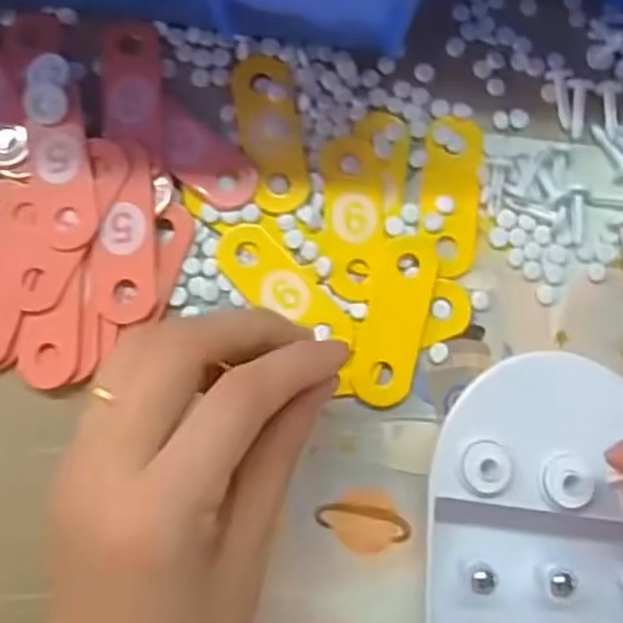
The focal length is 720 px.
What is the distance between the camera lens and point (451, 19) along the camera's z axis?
0.282 meters

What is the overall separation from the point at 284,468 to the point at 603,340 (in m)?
0.138

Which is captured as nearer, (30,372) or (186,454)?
(186,454)

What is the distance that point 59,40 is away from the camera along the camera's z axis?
0.280m

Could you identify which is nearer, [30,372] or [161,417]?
[161,417]

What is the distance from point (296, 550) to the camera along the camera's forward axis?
0.921ft

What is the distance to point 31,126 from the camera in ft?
0.891

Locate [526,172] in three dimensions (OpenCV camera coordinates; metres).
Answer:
(0.085, -0.055, 0.275)

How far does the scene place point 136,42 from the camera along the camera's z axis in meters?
0.278

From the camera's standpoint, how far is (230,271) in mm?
277

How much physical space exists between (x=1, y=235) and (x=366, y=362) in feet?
0.473

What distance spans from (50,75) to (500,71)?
0.579ft

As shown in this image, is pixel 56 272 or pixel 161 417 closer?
pixel 161 417

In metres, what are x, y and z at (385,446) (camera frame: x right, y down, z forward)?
(0.028, 0.050, 0.279)

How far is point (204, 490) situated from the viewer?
192 mm

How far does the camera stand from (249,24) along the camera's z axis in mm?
277

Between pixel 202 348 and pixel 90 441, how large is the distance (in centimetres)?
3.8

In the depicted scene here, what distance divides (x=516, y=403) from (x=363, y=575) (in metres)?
0.086

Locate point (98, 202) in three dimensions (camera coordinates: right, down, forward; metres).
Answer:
(-0.079, -0.041, 0.271)

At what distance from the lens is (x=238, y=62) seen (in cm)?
28.1

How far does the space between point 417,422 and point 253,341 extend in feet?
0.286
